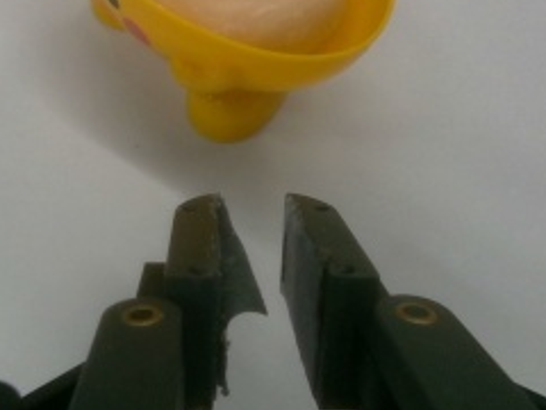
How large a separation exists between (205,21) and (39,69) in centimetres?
8.3

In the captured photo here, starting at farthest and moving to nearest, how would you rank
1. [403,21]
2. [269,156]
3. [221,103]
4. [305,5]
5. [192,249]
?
1. [403,21]
2. [269,156]
3. [221,103]
4. [305,5]
5. [192,249]

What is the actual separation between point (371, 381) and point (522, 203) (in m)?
0.124

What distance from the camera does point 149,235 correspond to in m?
0.153

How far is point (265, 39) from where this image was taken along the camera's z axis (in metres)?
0.124

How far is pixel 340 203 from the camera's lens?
167mm

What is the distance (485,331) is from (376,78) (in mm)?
93

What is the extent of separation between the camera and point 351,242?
0.088m

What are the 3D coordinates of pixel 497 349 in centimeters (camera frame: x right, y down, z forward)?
(6.6, 4.3, 15.7)

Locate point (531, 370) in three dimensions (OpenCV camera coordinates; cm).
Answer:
(7.5, 4.9, 15.6)

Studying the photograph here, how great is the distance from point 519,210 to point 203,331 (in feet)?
0.445

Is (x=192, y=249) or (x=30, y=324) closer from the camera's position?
(x=192, y=249)

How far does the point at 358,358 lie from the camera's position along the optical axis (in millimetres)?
81

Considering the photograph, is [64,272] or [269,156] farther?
[269,156]

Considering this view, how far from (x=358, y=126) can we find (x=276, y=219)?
0.046 m

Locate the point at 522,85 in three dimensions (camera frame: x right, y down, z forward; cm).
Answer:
(9.1, -4.4, 19.5)

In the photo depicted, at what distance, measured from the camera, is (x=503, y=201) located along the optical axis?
0.577 ft

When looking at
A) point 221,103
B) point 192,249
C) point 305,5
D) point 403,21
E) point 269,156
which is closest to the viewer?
point 192,249

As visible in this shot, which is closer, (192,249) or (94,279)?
(192,249)

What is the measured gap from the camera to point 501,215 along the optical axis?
0.571 ft

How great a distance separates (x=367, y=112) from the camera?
0.595ft

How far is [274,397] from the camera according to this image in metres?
0.141
